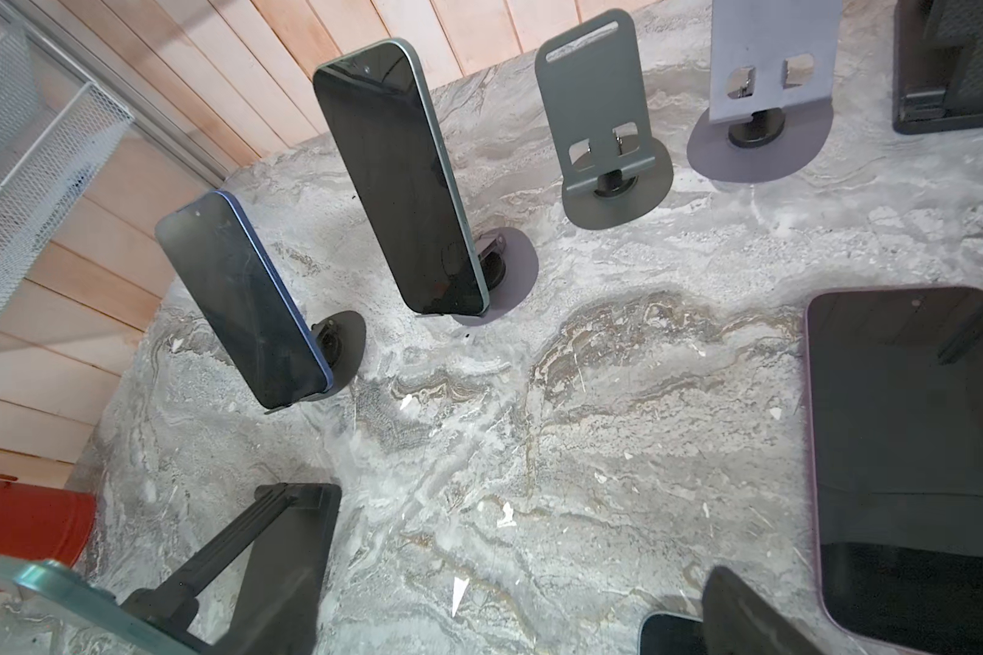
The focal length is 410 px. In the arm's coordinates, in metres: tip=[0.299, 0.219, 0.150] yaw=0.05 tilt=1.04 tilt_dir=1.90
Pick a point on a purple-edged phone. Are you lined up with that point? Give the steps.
Purple-edged phone: pixel (940, 579)
Where the gripper would land if it went straight down: (633, 600)
Offset right in the picture ≈ 0.121 m
Offset up in the picture ≈ 0.007 m
Picture right, in the arm's axes = (cos(yaw), sin(yaw)) = (cos(0.05), sin(0.05)) = (0.999, 0.050)
Picture up, in the arm's axes = (-sin(yaw), cos(yaw)) = (-0.050, 0.999)
Move = offset right * picture right + offset up * picture up = 0.121 * (0.999, 0.050) + 0.007 * (-0.050, 0.999) = (0.121, 0.013) m
New position = tip + move = (0.299, 0.219) + (0.121, 0.013) = (0.420, 0.232) m
Distance to move = sqrt(0.121^2 + 0.013^2) = 0.122 m
Lined up (within 0.02 m)? 0.122 >= 0.02, so no
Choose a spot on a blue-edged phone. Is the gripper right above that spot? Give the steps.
Blue-edged phone: pixel (206, 236)
Where the gripper would land if it went straight down: (633, 600)
Offset right in the picture ≈ -0.238 m
Offset up in the picture ≈ 0.205 m
Picture right, in the arm's axes = (cos(yaw), sin(yaw)) = (cos(0.05), sin(0.05)) = (0.999, 0.050)
Picture up, in the arm's axes = (-sin(yaw), cos(yaw)) = (-0.050, 0.999)
Move = offset right * picture right + offset up * picture up = -0.238 * (0.999, 0.050) + 0.205 * (-0.050, 0.999) = (-0.248, 0.193) m
New position = tip + move = (0.299, 0.219) + (-0.248, 0.193) = (0.051, 0.412) m
Distance to move = sqrt((-0.248)^2 + 0.193^2) = 0.314 m
Lined up (within 0.02 m)? 0.314 >= 0.02, so no
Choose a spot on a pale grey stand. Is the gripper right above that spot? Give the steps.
Pale grey stand: pixel (762, 34)
Where the gripper would land if it went straight down: (633, 600)
Offset right in the picture ≈ 0.119 m
Offset up in the picture ≈ 0.250 m
Picture right, in the arm's axes = (cos(yaw), sin(yaw)) = (cos(0.05), sin(0.05)) = (0.999, 0.050)
Picture up, in the arm's axes = (-sin(yaw), cos(yaw)) = (-0.050, 0.999)
Move = offset right * picture right + offset up * picture up = 0.119 * (0.999, 0.050) + 0.250 * (-0.050, 0.999) = (0.106, 0.256) m
New position = tip + move = (0.299, 0.219) + (0.106, 0.256) = (0.405, 0.475) m
Distance to move = sqrt(0.106^2 + 0.256^2) = 0.277 m
Lined up (within 0.02 m)? 0.277 >= 0.02, so no
